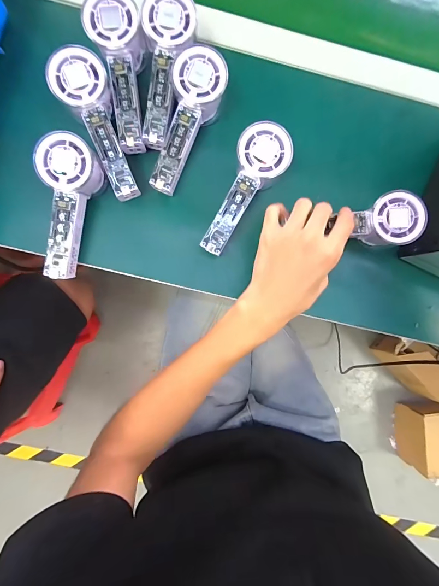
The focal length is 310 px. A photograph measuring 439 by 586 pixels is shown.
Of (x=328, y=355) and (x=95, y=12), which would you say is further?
(x=328, y=355)

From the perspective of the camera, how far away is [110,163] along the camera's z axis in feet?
1.113

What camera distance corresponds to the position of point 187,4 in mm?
325

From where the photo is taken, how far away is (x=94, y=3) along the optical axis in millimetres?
319

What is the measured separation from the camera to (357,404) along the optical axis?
1173mm

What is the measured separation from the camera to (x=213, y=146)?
0.386m

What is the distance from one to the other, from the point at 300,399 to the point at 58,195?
445 mm

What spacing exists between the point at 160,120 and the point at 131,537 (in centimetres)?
40.3

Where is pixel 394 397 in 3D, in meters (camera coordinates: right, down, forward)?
(0.666, 0.396, 1.182)

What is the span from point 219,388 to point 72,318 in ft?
0.998

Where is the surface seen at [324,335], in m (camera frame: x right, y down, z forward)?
(0.397, 0.160, 1.175)

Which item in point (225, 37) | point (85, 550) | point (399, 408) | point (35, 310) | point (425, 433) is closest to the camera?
point (85, 550)

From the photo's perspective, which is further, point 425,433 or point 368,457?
point 368,457

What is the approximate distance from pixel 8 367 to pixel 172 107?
46.6 cm

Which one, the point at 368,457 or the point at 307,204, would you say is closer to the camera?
the point at 307,204

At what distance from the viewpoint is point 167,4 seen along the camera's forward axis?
1.054ft

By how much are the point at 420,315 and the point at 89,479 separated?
0.452 metres

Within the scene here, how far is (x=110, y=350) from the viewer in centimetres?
124.8

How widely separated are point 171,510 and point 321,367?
3.287 ft

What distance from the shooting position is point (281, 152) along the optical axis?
1.081 ft

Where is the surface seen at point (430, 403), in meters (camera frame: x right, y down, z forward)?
(0.717, 0.375, 1.056)

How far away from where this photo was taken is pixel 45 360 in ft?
1.801

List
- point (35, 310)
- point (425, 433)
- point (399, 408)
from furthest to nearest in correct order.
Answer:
point (399, 408), point (425, 433), point (35, 310)
